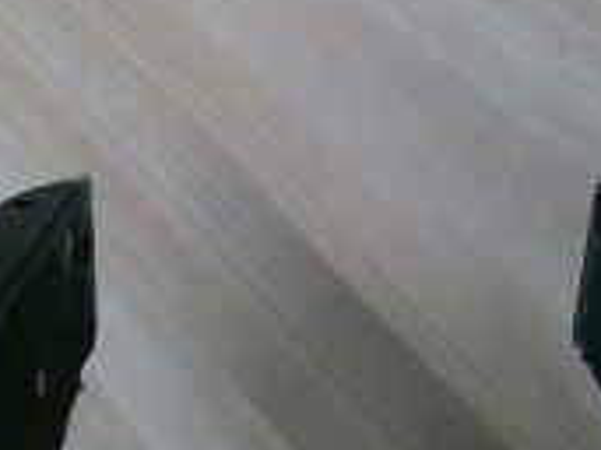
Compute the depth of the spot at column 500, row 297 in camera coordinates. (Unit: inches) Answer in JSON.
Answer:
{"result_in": 5.1}
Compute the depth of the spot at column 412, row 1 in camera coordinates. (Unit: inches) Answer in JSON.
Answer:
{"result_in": 5.5}
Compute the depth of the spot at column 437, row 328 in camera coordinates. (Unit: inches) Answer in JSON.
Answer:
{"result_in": 5.1}
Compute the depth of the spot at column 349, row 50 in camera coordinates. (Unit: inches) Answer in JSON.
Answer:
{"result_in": 5.5}
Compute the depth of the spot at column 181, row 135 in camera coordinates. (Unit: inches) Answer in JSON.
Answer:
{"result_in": 5.5}
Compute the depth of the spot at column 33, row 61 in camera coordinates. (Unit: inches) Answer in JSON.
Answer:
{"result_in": 5.8}
